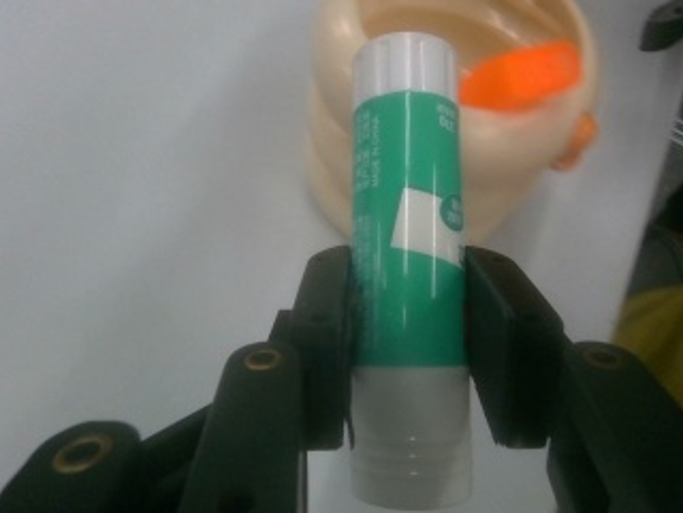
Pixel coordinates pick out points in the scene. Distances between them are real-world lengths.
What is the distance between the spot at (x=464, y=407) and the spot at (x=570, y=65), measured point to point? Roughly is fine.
They're about 11 cm apart.

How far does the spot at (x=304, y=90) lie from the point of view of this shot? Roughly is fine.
I'd estimate 25 cm.

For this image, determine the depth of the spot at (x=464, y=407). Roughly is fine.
Its depth is about 8 cm.

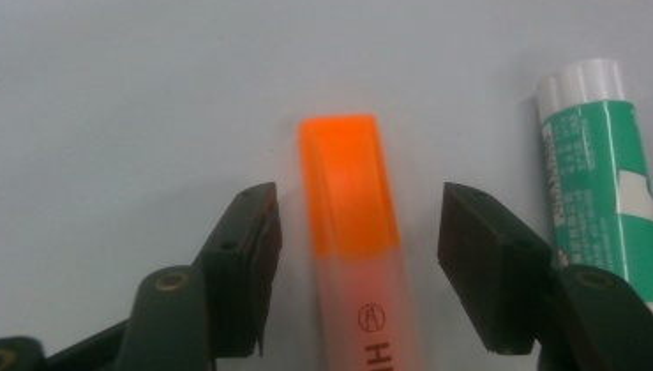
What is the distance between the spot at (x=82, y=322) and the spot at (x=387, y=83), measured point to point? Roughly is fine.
They're about 12 cm apart.

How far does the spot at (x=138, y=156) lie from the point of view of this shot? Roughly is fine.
I'd estimate 11 cm.

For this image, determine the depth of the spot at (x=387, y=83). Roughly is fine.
Its depth is about 13 cm.

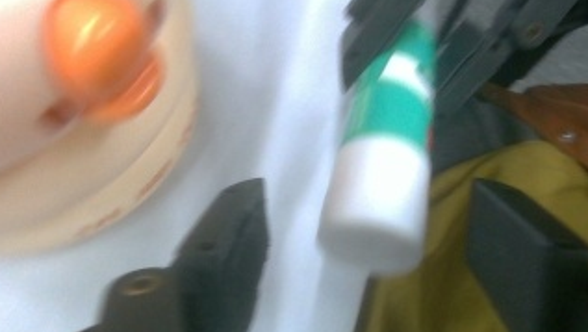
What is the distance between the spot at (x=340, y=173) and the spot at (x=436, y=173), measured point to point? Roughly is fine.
They're about 17 cm apart.

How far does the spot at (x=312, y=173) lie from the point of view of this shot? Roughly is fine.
I'd estimate 15 cm.

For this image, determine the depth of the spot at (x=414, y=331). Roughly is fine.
Its depth is about 21 cm.

